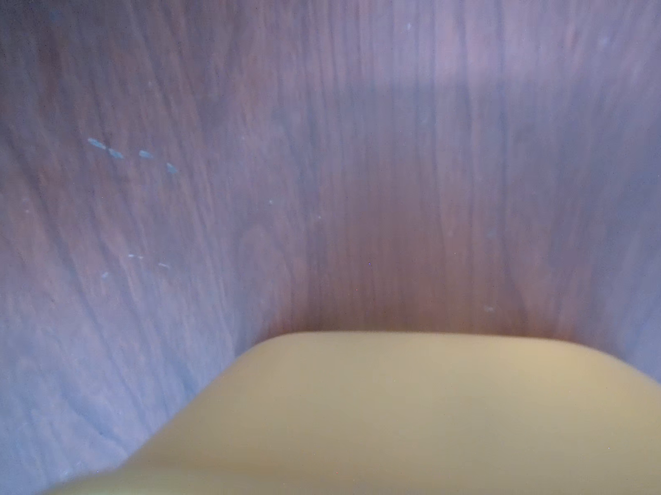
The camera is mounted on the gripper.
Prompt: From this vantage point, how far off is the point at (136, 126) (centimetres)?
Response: about 9.7 centimetres

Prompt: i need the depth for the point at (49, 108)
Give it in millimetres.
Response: about 103 millimetres

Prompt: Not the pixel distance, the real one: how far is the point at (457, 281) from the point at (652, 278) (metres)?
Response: about 0.052 metres

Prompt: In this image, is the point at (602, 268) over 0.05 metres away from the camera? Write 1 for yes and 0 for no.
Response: 1

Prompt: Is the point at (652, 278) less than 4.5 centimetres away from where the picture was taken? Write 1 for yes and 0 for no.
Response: 0

